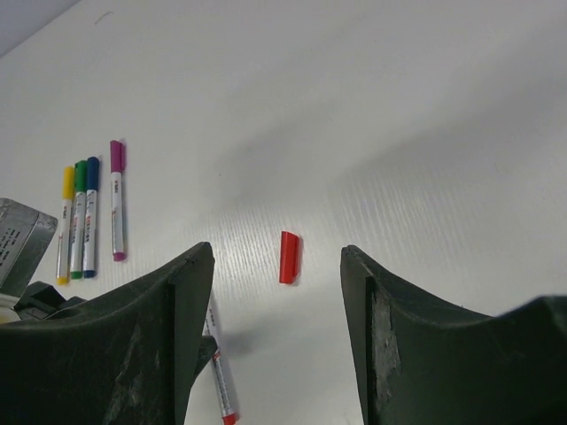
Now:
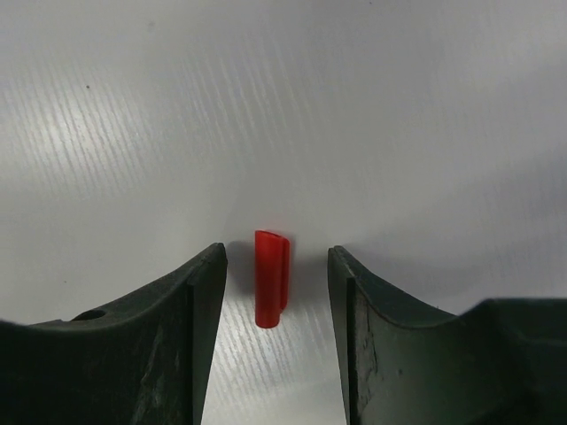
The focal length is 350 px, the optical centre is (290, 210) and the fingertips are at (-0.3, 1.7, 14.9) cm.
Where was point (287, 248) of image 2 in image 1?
[298, 242]
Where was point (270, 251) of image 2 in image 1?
[288, 242]
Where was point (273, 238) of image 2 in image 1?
[290, 235]
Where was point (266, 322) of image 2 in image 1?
[284, 280]
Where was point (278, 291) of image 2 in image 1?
[291, 266]
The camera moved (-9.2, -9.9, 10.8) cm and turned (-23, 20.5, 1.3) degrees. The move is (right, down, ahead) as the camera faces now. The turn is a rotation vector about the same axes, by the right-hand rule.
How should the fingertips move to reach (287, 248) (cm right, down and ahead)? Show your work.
Match in image 1: (298, 242)
Lens distortion: small
With the camera's turn undone = (298, 242) rotated by (23, -20.5, -1.3) degrees = (163, 95)
Parallax in y = 95 - 248 = -153 px
Pixels from centre = 95 - 210 = -115 px
Depth = (focal length * move down - pixels from centre * move ahead) / parallax = (350 * (-9.9) - (-115) * 10.8) / (-153) = (-3465 - (-1242)) / (-153) = -2223 / (-153) = 14.5 cm
Right of the camera = (x - centre x) * depth / focal length = (287 - 290) * 14.5 / 350 = -0.1 cm
Down from the camera = (y - centre y) * depth / focal length = (248 - 210) * 14.5 / 350 = 1.6 cm
Offset = (right, down, depth) - fingertips = (-0.1, 1.6, 14.5) - (-0.3, 1.7, 14.9) = (0.2, -0.1, -0.4) cm
Between the fingers? yes
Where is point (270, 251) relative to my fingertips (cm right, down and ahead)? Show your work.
Match in image 1: (288, 242)
Lens distortion: small
With the camera's turn undone = (288, 242) rotated by (23, -20.5, -1.3) degrees = (151, 95)
Parallax in y = 95 - 251 = -156 px
Pixels from centre = 95 - 210 = -115 px
Depth = (focal length * move down - pixels from centre * move ahead) / parallax = (350 * (-9.9) - (-115) * 10.8) / (-156) = (-3465 - (-1242)) / (-156) = -2223 / (-156) = 14.2 cm
Right of the camera = (x - centre x) * depth / focal length = (270 - 290) * 14.2 / 350 = -0.8 cm
Down from the camera = (y - centre y) * depth / focal length = (251 - 210) * 14.2 / 350 = 1.7 cm
Offset = (right, down, depth) - fingertips = (-0.8, 1.7, 14.2) - (-0.3, 1.7, 14.9) = (-0.5, 0.0, -0.7) cm
Between the fingers? yes
